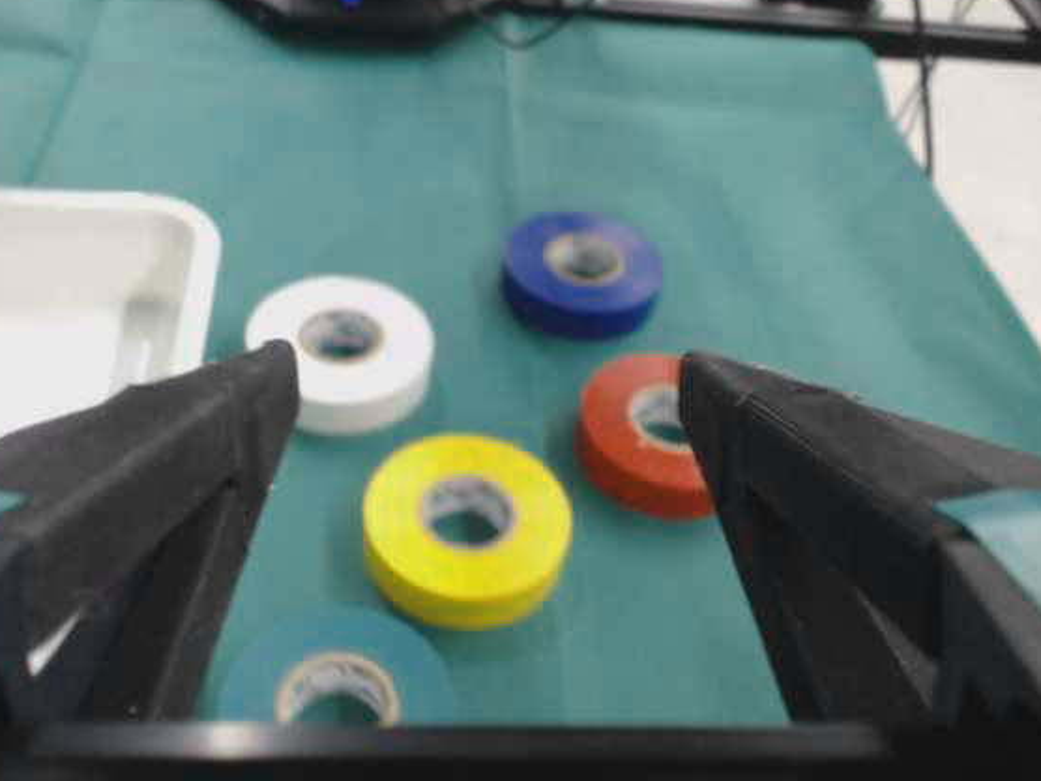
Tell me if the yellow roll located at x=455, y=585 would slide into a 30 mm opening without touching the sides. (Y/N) N
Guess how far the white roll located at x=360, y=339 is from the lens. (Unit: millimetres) 506 mm
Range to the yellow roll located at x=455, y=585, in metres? 0.41 m
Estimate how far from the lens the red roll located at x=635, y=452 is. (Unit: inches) 18 in
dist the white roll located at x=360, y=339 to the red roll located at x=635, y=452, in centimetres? 13 cm
